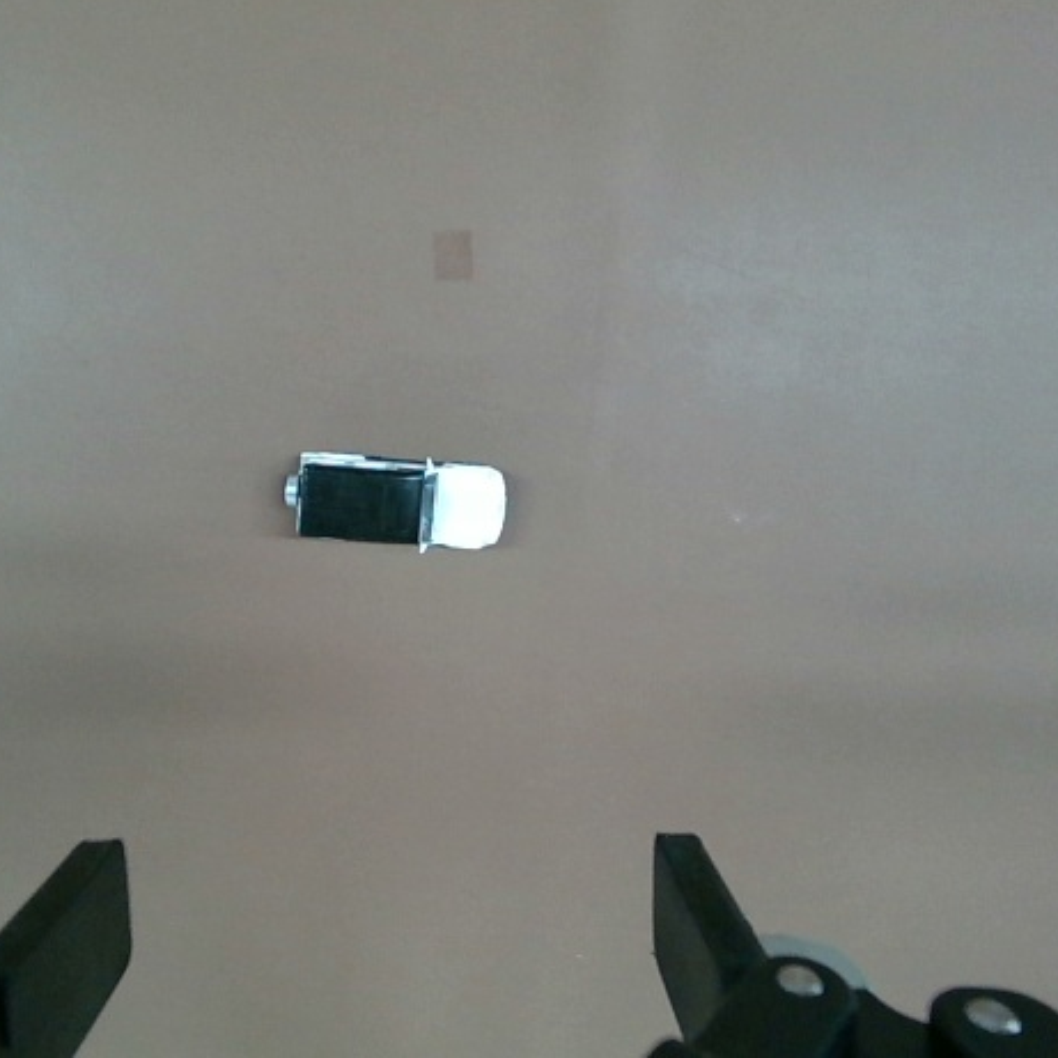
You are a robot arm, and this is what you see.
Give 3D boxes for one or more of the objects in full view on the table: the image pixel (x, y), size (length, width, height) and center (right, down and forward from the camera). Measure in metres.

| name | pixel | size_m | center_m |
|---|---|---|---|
| white toy car | [425, 503] | [0.129, 0.051, 0.041] | [-0.079, -0.019, 0.537] |

